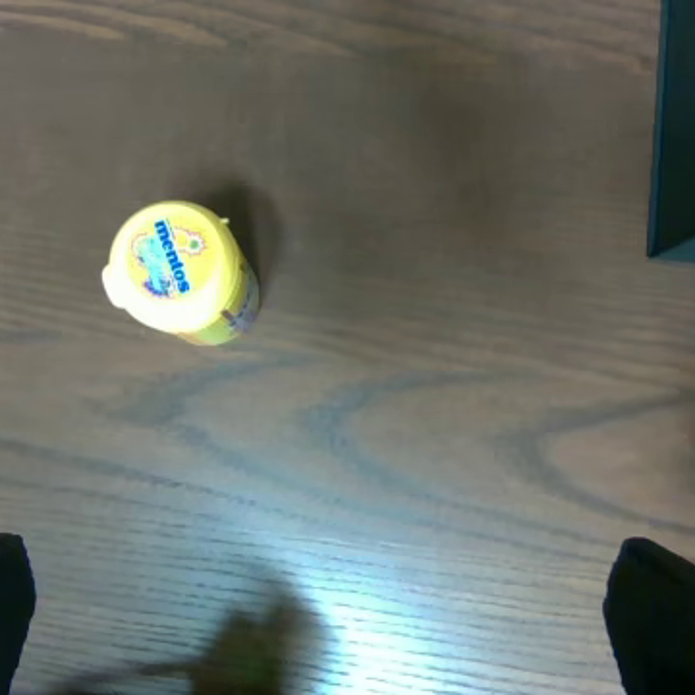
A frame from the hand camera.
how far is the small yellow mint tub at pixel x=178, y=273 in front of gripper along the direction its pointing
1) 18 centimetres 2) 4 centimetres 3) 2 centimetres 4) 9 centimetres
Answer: 1
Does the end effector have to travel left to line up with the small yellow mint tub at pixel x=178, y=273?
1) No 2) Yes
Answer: 2
